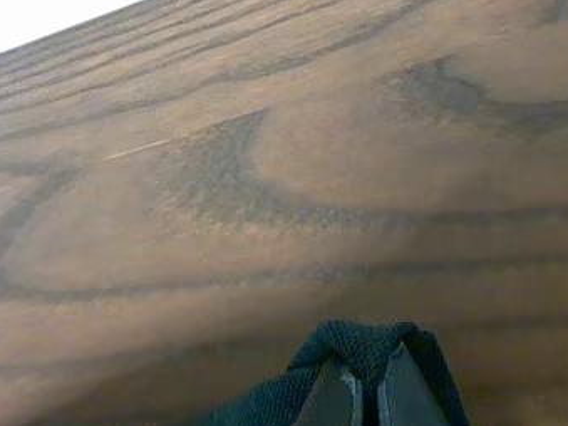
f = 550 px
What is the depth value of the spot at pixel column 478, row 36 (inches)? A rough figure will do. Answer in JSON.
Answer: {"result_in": 6}
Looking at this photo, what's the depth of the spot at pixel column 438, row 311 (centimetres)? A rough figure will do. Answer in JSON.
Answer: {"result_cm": 14}
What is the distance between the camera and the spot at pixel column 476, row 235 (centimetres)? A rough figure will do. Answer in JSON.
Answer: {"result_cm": 14}
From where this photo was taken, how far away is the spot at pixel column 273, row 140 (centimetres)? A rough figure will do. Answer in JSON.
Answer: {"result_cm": 18}
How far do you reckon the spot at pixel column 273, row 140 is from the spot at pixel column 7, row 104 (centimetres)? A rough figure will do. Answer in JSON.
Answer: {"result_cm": 12}
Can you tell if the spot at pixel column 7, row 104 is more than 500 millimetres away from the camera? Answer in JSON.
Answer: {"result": false}
